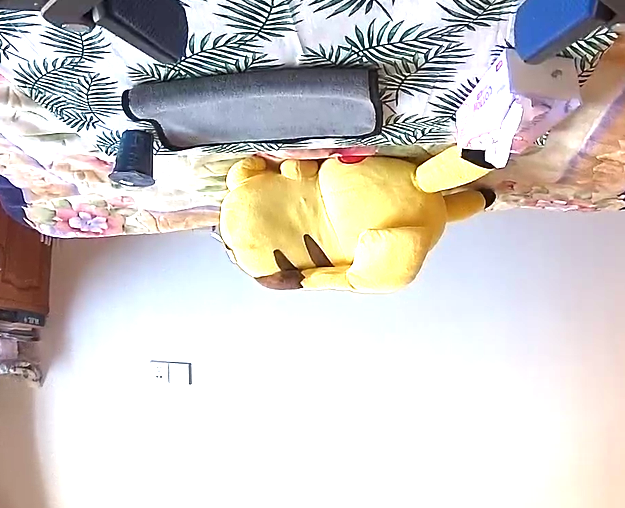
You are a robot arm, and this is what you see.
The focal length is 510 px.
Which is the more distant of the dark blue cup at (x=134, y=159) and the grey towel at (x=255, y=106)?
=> the dark blue cup
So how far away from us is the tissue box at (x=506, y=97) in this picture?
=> 452 mm
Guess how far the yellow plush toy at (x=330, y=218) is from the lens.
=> 828 mm
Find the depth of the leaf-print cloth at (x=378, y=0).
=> 388 mm
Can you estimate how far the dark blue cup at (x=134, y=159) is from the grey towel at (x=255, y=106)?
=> 205 mm
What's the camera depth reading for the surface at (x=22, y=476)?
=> 1846 mm
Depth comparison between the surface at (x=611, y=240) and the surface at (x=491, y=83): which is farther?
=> the surface at (x=611, y=240)
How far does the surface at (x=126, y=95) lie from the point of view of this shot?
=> 546 mm
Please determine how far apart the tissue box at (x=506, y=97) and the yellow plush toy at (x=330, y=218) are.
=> 418 mm
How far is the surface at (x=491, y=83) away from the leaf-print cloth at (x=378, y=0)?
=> 164 mm
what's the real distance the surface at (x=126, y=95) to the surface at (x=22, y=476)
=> 2077 mm
